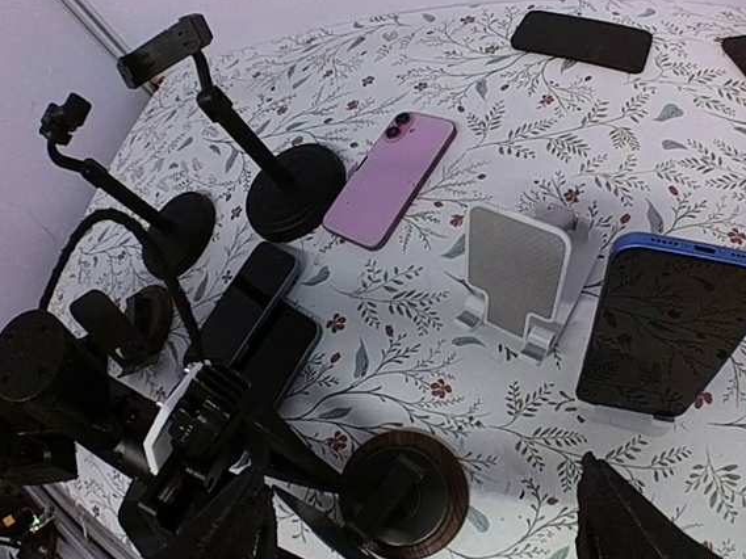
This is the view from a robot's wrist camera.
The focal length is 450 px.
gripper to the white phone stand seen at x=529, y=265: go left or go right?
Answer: right
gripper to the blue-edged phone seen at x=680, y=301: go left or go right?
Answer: right
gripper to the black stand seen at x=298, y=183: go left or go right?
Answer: left
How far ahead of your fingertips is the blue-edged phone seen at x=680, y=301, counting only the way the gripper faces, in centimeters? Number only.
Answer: 7.4
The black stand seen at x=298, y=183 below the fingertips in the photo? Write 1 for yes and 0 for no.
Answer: 0
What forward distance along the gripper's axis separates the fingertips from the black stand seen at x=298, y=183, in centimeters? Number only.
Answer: 35.2
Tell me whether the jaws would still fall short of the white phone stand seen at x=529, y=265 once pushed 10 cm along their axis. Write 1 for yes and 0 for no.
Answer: 1
